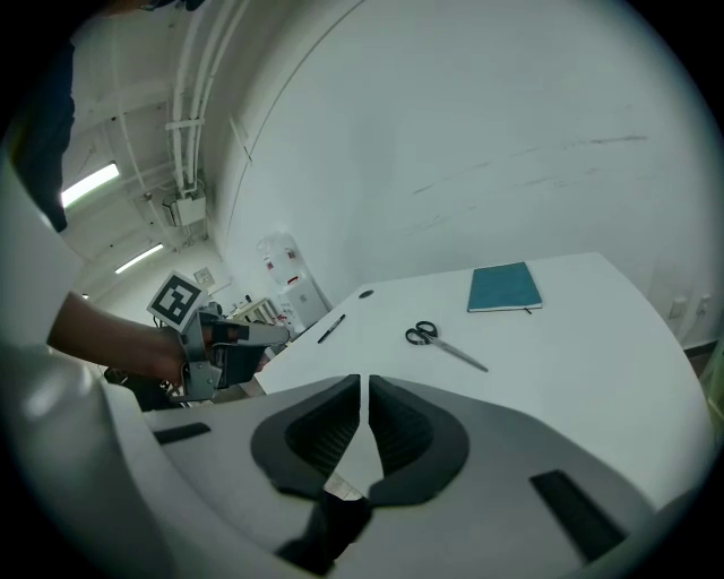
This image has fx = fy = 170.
> Need depth of the scissors at pixel column 432, row 338 from the camera.
0.31 m
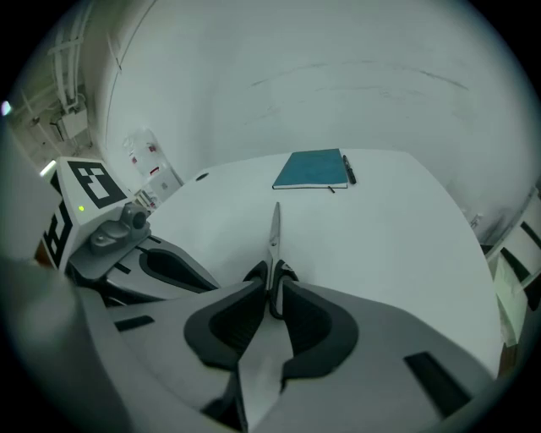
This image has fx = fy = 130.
> Need depth of the blades at pixel column 275, row 228 from the camera.
0.19 m
